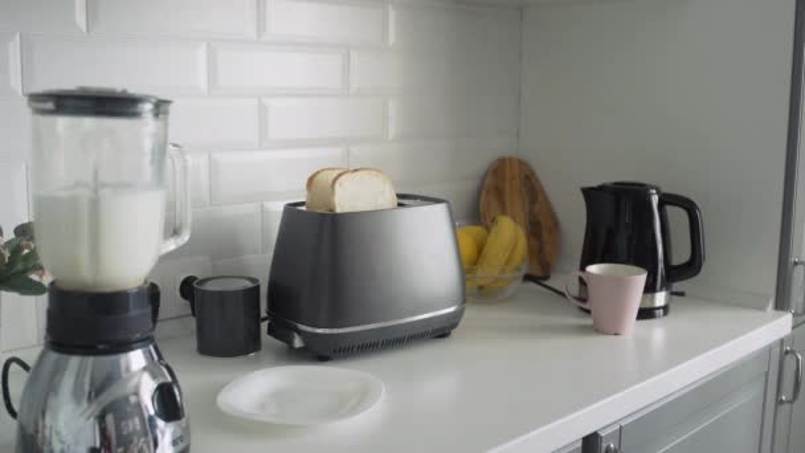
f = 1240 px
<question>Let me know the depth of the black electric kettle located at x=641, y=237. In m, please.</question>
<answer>1.86 m</answer>
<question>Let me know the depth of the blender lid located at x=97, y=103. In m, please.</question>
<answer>1.26 m</answer>
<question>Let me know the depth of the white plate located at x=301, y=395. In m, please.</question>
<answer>1.52 m</answer>
